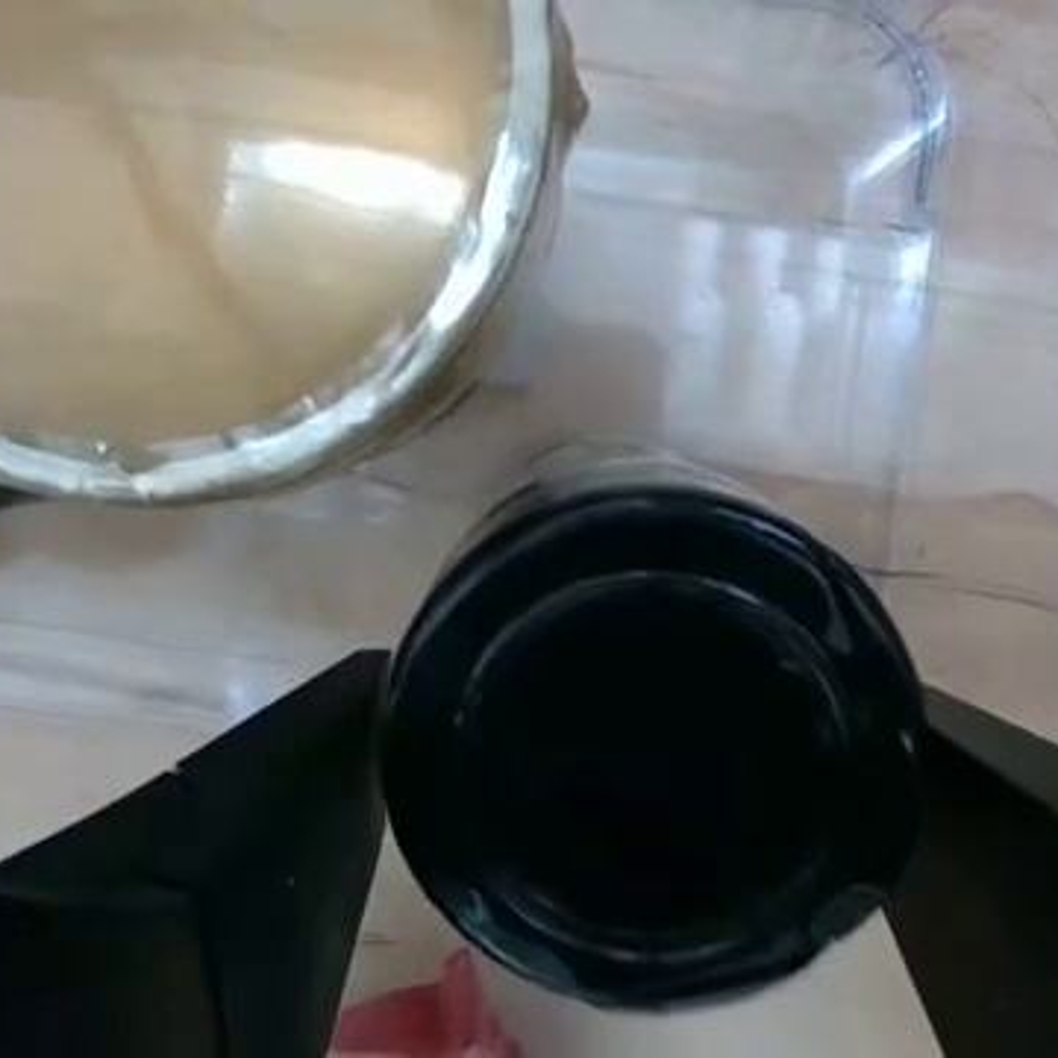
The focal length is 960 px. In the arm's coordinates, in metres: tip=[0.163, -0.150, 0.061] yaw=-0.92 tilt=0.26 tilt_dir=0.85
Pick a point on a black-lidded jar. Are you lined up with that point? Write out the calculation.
Black-lidded jar: at (650, 733)
Going straight down, the gripper lands at: (622, 697)
Gap right in the image ≈ 0.001 m
Gap up in the image ≈ 0.006 m, after correcting for the viewing angle (in raw pixels, the point is below the landing spot)
Image right, in the arm's axes = (cos(yaw), sin(yaw)) = (cos(-0.92), sin(-0.92)) = (0.606, -0.796)
Image up, in the arm's axes = (-sin(yaw), cos(yaw)) = (0.796, 0.606)
Move = gap right × image right + gap up × image up = 0.001 × (0.606, -0.796) + 0.006 × (0.796, 0.606) = (0.005, 0.003) m
Target = tip + move = (0.163, -0.150) + (0.005, 0.003) = (0.168, -0.147) m
Distance to move = √(0.005² + 0.003²) = 0.006 m
Lined up (within 0.02 m)? 0.006 < 0.02, so yes
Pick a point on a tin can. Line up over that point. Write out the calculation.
Tin can: at (133, 239)
Going straight down, the gripper lands at: (622, 697)
Gap right in the image ≈ -0.036 m
Gap up in the image ≈ 0.044 m
Image right, in the arm's axes = (cos(yaw), sin(yaw)) = (cos(-0.92), sin(-0.92)) = (0.606, -0.796)
Image up, in the arm's axes = (-sin(yaw), cos(yaw)) = (0.796, 0.606)
Move = gap right × image right + gap up × image up = -0.036 × (0.606, -0.796) + 0.044 × (0.796, 0.606) = (0.013, 0.055) m
Target = tip + move = (0.163, -0.150) + (0.013, 0.055) = (0.176, -0.095) m
Distance to move = √(0.013² + 0.055²) = 0.057 m
Already lined up (within 0.02 m)? 0.057 ≥ 0.02, so no
